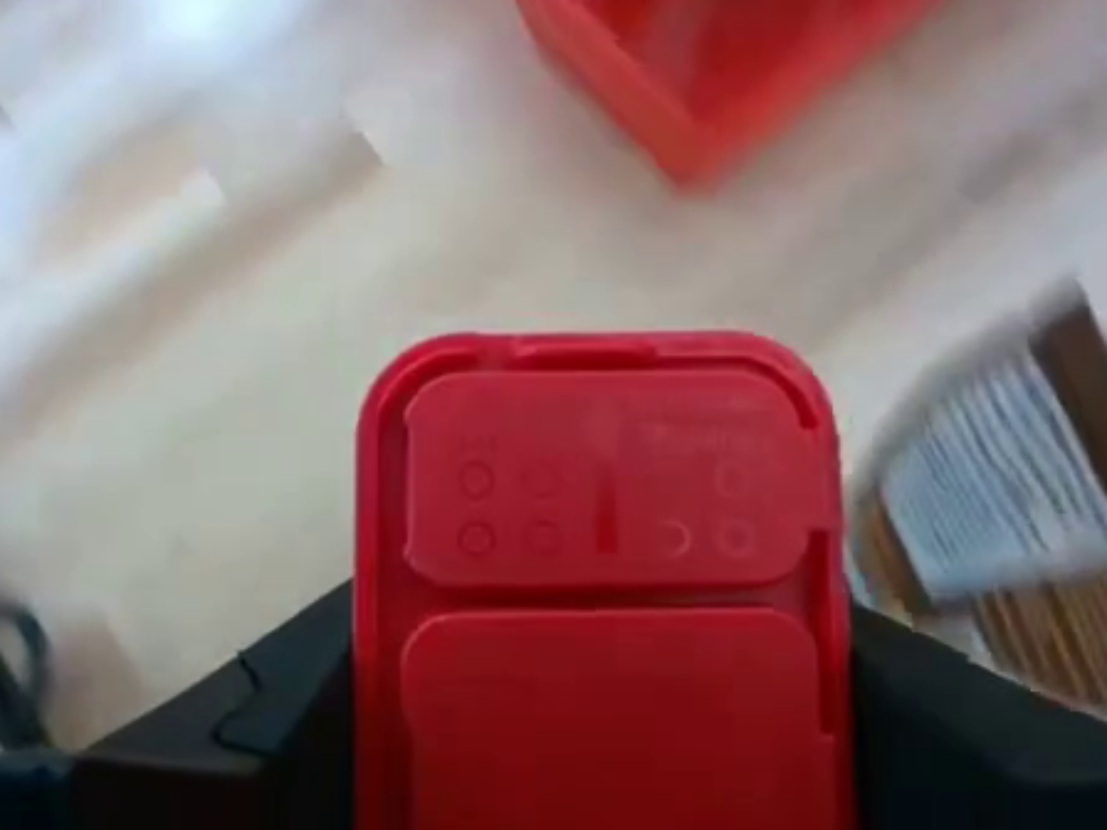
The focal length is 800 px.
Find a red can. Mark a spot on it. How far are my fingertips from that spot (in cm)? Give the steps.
Where the fingertips would meet: at (578, 593), depth ≈ 11.0 cm
Red can: at (601, 606), depth ≈ 7.5 cm
Ahead = object depth - fingertip depth = 7.5 - 11.0 = -3.5 cm
Right of the fingertips ≈ -0.1 cm
Down from the fingertips ≈ -0.5 cm
Distance = √(ahead² + right² + down²) = √((-3.5)² + (-0.1)² + (-0.5)²) = 3.5 cm
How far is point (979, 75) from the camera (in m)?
0.269
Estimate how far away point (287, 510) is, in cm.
26.0
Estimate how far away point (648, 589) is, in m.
0.075
